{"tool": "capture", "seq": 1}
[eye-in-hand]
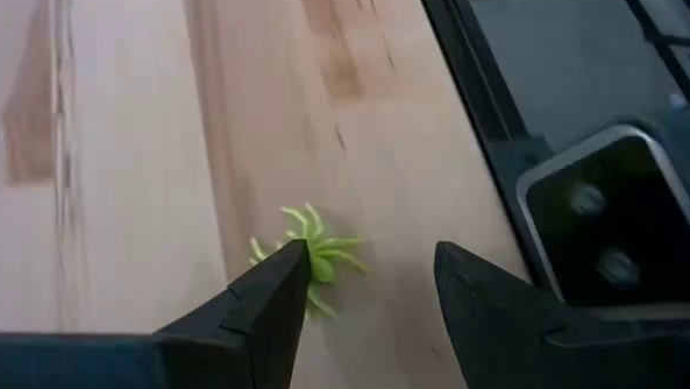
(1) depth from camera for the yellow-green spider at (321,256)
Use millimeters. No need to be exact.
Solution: 111 mm
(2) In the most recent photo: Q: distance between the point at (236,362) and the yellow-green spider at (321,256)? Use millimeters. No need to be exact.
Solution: 61 mm
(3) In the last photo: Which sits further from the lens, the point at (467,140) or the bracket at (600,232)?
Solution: the point at (467,140)
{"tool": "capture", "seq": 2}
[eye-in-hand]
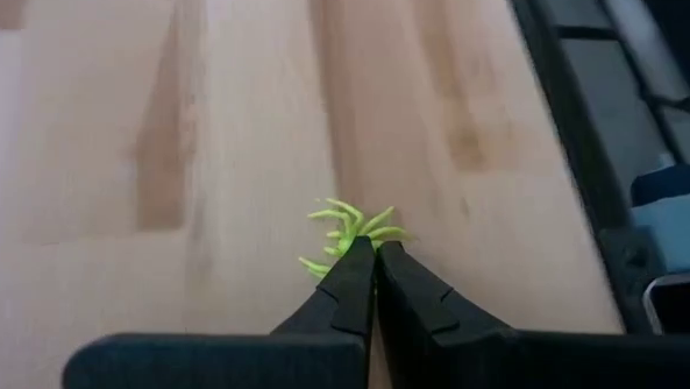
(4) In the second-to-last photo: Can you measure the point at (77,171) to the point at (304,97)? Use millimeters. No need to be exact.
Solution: 73 mm
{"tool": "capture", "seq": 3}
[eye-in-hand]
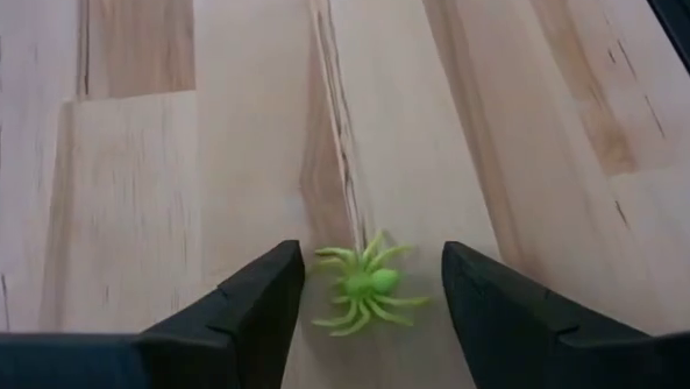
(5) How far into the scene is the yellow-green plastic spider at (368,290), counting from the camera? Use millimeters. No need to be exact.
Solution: 108 mm
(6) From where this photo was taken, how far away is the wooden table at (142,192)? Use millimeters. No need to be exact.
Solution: 113 mm
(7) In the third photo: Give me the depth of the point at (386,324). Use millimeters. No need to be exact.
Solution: 108 mm
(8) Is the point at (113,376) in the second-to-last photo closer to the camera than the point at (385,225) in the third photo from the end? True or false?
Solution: true
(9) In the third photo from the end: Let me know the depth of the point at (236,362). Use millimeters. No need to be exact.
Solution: 50 mm
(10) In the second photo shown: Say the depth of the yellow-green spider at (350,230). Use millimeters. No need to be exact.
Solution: 99 mm
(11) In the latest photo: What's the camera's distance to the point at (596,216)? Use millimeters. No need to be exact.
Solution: 119 mm
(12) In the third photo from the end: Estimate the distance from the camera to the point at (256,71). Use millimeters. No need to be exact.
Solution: 129 mm
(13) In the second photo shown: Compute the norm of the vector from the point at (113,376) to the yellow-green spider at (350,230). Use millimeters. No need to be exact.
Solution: 69 mm
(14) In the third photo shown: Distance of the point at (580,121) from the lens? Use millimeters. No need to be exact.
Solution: 128 mm
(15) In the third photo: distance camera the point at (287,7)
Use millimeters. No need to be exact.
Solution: 134 mm
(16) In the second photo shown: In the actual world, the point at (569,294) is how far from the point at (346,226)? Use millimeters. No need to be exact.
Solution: 68 mm
